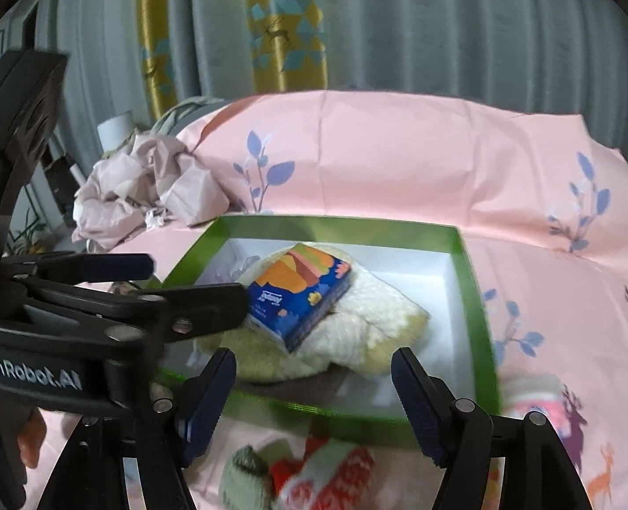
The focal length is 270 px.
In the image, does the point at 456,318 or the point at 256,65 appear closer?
the point at 456,318

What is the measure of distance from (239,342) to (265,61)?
2.787 ft

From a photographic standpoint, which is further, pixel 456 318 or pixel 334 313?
pixel 456 318

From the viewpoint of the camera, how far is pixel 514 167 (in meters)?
0.330

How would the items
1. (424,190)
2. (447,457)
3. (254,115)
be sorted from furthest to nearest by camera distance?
1. (254,115)
2. (424,190)
3. (447,457)

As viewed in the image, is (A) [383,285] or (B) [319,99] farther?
(B) [319,99]

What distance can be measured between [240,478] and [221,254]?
9.64 inches

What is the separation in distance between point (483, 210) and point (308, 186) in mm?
289

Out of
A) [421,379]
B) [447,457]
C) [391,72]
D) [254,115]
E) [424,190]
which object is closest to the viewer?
[447,457]

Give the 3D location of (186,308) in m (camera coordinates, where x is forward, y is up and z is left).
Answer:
(0.078, -0.016, 0.040)

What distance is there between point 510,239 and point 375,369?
0.338 meters

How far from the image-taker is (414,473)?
0.135 metres

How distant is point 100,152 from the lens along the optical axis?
99.0 cm

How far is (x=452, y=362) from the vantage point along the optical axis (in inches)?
7.97

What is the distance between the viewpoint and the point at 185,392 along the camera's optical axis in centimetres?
7.2

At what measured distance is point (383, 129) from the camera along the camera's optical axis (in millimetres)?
381

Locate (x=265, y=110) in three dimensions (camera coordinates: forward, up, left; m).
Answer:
(0.434, 0.261, 0.086)

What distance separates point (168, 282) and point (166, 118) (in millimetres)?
497

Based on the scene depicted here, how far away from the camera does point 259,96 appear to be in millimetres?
443

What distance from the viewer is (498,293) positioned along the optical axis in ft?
0.847

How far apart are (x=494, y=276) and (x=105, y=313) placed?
1.168ft

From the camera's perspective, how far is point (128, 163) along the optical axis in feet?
1.240

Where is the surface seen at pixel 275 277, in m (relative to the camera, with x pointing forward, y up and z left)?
(0.185, -0.015, 0.026)
